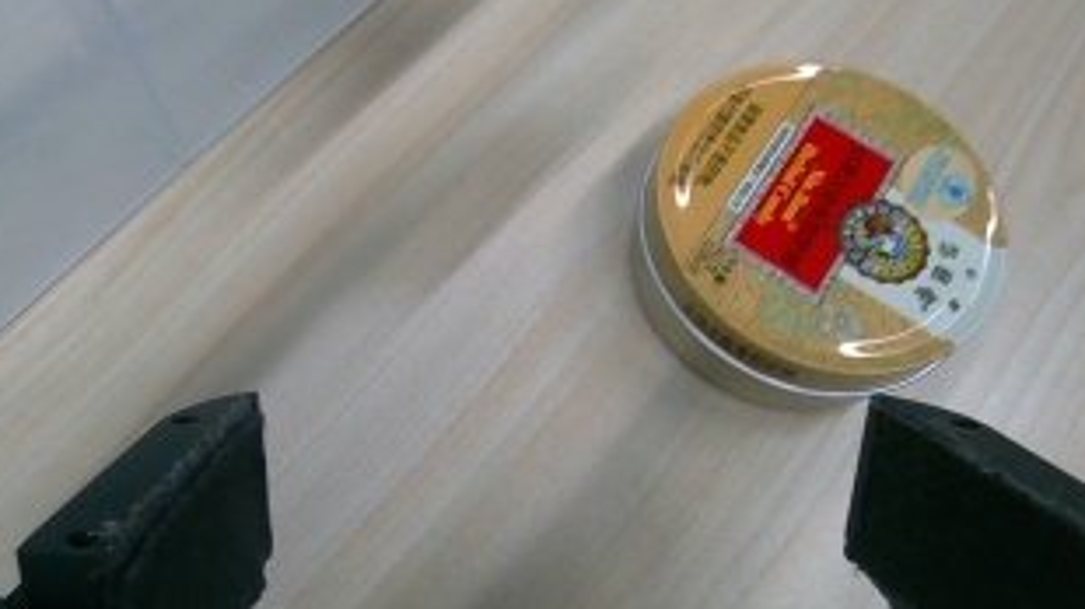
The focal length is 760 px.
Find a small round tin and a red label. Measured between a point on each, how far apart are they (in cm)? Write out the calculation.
Small round tin: at (820, 246), depth ~ 14.4 cm
Red label: at (834, 169), depth ~ 15.0 cm
Difference in the image plane ~ 1.7 cm
Depth difference = 15.0 - 14.4 = 0.6 cm
Straight-line distance = sqrt(difference in the image plane**2 + depth difference**2) = sqrt(1.7**2 + 0.6**2) = 1.8 cm
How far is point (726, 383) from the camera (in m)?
0.153
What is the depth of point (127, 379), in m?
0.152
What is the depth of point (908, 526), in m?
0.086
